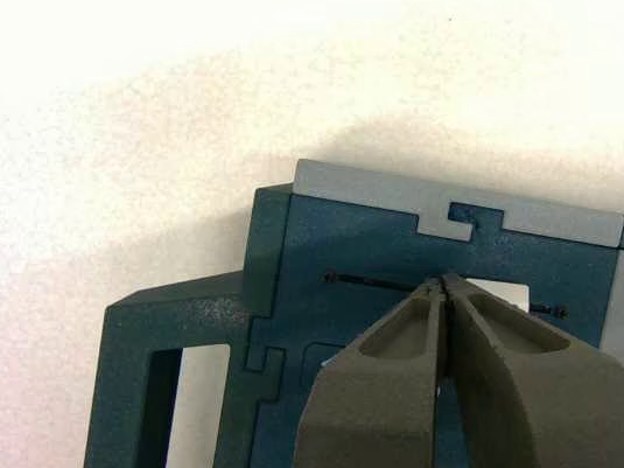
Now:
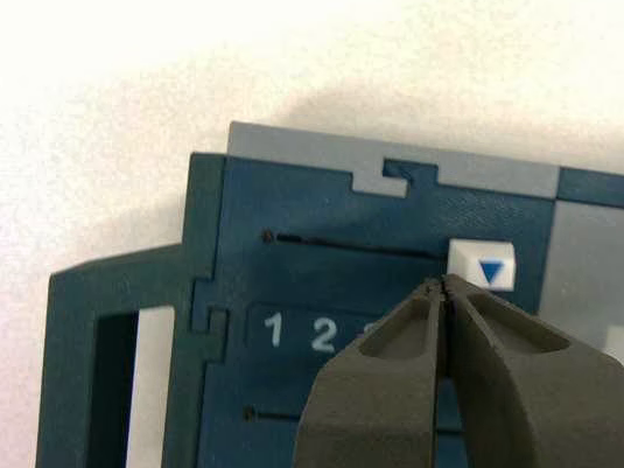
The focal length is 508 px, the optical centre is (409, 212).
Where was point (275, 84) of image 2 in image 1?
[321, 112]
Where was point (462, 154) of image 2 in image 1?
[529, 200]
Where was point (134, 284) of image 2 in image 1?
[190, 319]
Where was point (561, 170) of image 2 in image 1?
out of view
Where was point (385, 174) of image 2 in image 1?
[450, 217]
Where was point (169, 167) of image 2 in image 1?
[209, 190]
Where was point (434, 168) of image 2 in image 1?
[500, 213]
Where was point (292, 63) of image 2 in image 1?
[338, 91]
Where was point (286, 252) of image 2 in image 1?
[347, 293]
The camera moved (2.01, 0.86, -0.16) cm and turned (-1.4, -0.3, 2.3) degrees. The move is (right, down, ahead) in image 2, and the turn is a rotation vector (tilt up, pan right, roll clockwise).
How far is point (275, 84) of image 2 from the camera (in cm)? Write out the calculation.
In image 1: (321, 112)
Lens distortion: small
With the camera's turn undone = (321, 112) rotated by (1.4, 0.3, -2.3) degrees = (319, 103)
Shift in x = 319 - 275 = 44 px
Pixels from centre = 319 - 409 = -90 px
Depth = (focal length * move right - pixels from centre * move ahead) / shift = (508 * 2.01 - (-90) * (-0.16)) / 44 = (1021.08 - 14.4) / 44 = 1006.68 / 44 = 22.9 cm
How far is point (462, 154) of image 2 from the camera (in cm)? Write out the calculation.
In image 1: (529, 200)
Lens distortion: small
With the camera's turn undone = (529, 200) rotated by (1.4, 0.3, -2.3) degrees = (531, 183)
Shift in x = 531 - 462 = 69 px
Pixels from centre = 531 - 409 = 122 px
Depth = (focal length * move right - pixels from centre * move ahead) / shift = (508 * 2.01 - 122 * (-0.16)) / 69 = (1021.08 - (-19.52)) / 69 = 1040.6 / 69 = 15.1 cm
